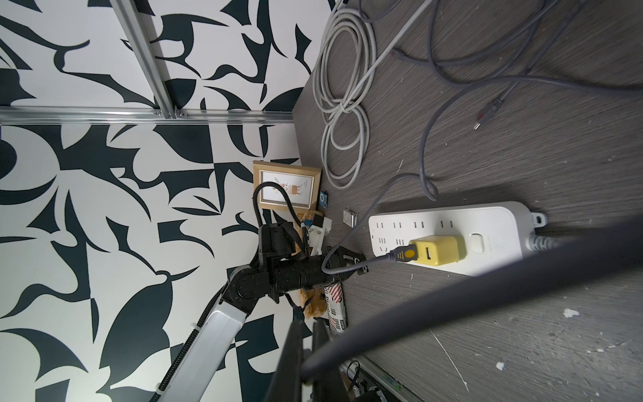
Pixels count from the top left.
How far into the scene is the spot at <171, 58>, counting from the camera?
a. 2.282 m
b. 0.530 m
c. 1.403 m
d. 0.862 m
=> b. 0.530 m
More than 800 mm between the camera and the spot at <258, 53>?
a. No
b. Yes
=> a. No
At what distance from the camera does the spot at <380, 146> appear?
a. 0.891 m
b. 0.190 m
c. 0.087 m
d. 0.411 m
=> d. 0.411 m
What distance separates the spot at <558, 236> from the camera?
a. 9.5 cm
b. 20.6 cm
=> b. 20.6 cm
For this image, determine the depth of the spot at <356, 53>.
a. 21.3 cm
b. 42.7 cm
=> b. 42.7 cm
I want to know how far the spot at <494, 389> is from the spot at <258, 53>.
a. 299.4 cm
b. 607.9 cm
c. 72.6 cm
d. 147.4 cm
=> c. 72.6 cm
